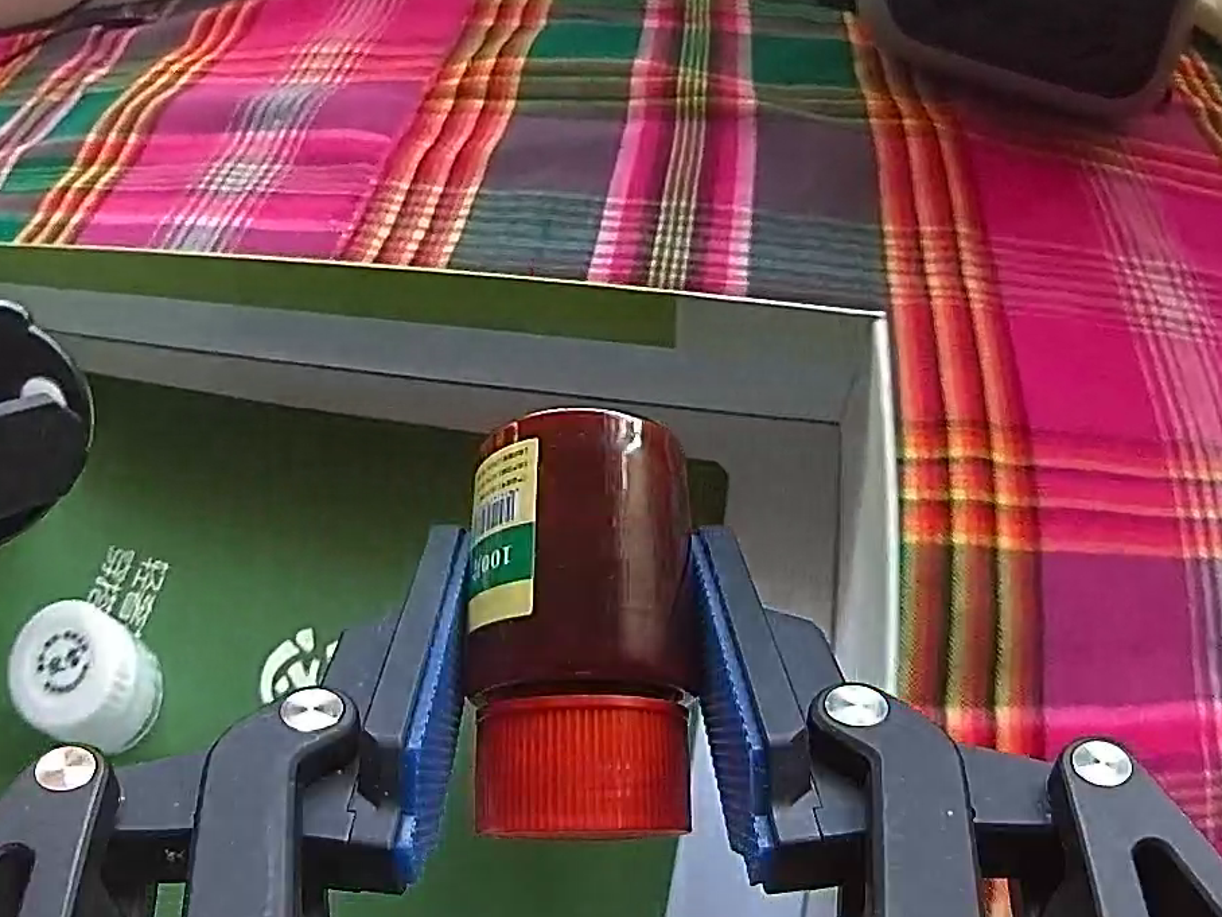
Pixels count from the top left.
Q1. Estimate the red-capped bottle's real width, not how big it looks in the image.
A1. Around 28 millimeters across.

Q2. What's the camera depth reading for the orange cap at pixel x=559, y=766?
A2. 88 millimeters.

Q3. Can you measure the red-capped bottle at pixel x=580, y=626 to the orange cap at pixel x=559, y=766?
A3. Around 17 millimeters.

